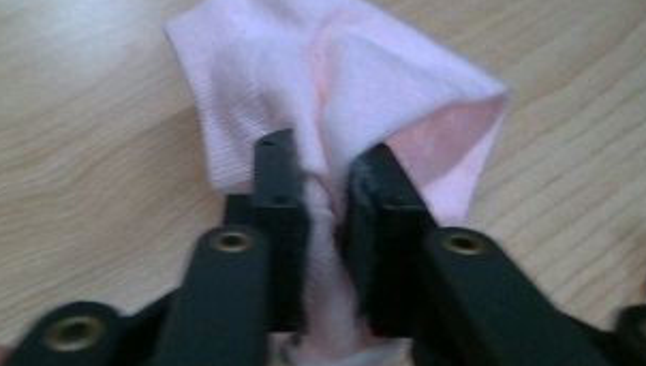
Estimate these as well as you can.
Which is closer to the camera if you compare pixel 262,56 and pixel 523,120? pixel 262,56
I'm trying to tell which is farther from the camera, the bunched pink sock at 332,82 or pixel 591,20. pixel 591,20
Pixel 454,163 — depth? 110 mm
